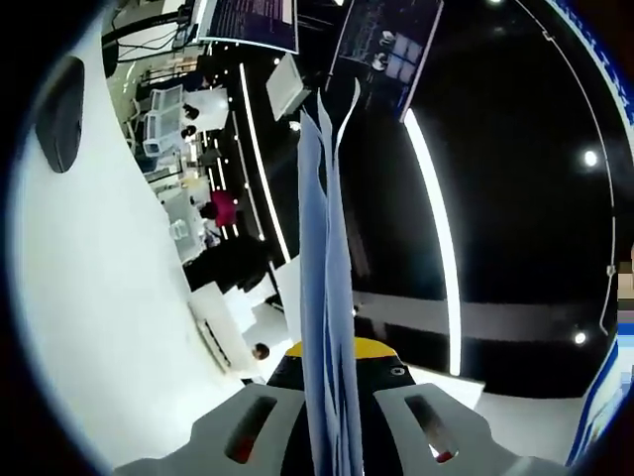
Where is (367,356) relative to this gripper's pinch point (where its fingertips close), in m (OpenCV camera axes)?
(0.017, 0.003, -0.040)

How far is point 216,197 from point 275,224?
1901 mm

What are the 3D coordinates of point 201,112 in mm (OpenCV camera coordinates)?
(-4027, -3777, 4437)

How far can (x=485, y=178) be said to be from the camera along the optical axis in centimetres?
159.2

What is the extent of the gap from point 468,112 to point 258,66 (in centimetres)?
443.3

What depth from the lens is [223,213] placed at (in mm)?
2803

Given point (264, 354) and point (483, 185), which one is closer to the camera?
point (483, 185)

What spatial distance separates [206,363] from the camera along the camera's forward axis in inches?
16.87

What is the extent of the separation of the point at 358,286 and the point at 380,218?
4.229 ft

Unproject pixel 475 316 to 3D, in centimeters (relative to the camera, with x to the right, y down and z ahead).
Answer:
(167.2, 93.8, 197.4)

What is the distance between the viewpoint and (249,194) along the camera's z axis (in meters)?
5.407

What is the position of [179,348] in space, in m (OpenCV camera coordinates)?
(-0.307, 0.216, 0.281)

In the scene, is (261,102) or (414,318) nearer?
(414,318)

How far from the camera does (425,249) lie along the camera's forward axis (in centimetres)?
232.5

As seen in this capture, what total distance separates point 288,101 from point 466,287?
3499 millimetres

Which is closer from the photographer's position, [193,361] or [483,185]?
[193,361]

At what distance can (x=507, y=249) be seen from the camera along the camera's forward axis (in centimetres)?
158.5

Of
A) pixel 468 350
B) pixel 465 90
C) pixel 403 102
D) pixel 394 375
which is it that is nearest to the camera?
pixel 394 375

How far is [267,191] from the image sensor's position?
4420mm

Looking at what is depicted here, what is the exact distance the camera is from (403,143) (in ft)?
6.911

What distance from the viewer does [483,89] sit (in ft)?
4.034

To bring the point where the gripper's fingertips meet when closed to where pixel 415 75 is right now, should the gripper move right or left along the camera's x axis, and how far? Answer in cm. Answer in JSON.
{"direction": "right", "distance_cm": 28.3}

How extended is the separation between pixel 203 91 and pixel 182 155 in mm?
3980

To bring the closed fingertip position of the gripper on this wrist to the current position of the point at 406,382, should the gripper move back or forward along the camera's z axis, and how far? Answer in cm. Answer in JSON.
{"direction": "back", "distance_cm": 6.2}

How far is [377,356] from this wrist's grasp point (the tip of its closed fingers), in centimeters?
4.7

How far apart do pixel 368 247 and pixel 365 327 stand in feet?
5.420

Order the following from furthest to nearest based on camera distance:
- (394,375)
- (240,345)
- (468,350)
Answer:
1. (468,350)
2. (240,345)
3. (394,375)
